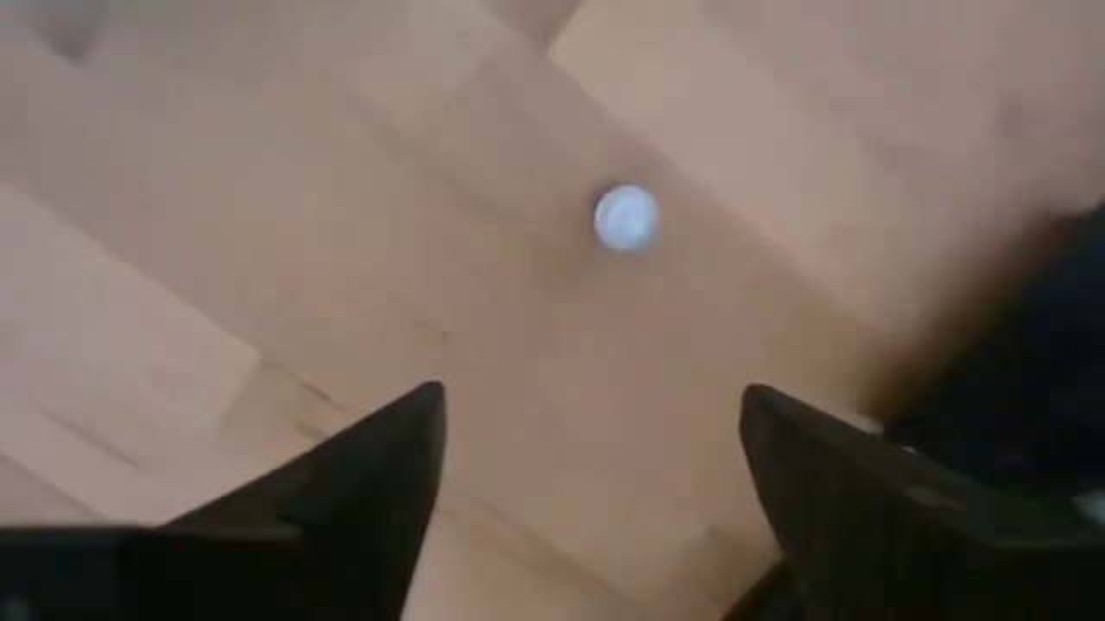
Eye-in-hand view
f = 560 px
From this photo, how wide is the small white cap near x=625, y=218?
Probably around 2.0 cm.
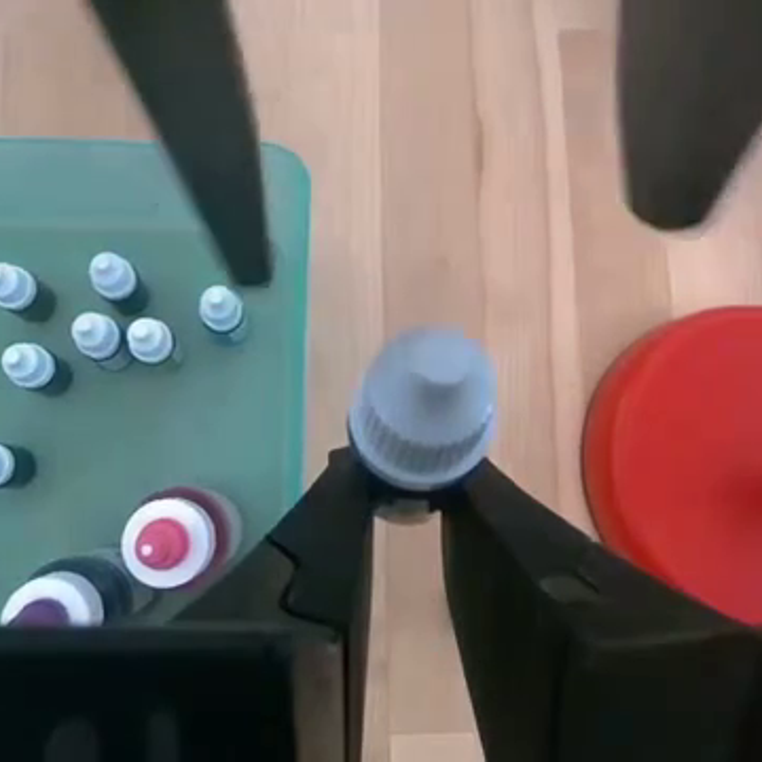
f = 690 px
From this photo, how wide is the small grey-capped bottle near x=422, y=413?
Probably around 1.7 cm.
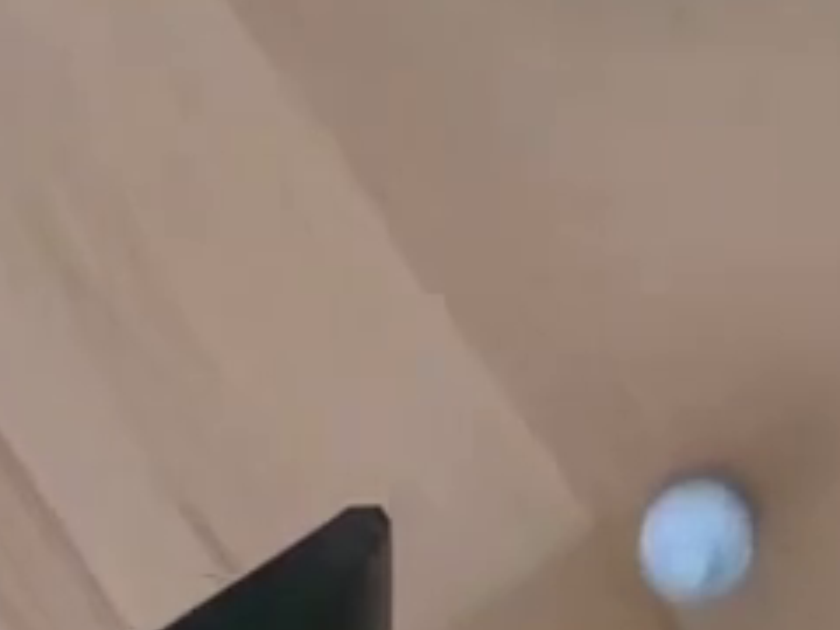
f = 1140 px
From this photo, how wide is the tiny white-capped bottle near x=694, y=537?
Probably around 1.8 cm.
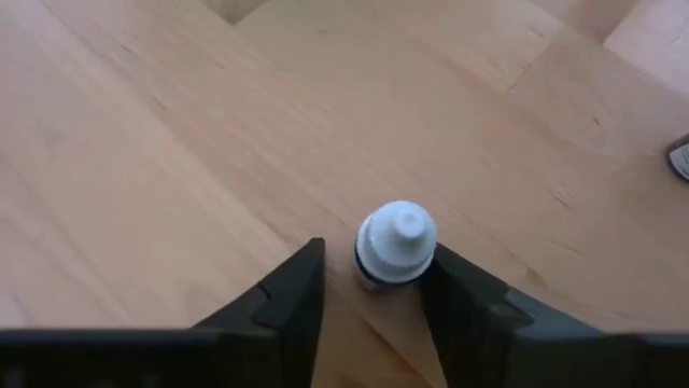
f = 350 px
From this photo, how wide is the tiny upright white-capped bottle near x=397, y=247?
Probably around 1.9 cm.
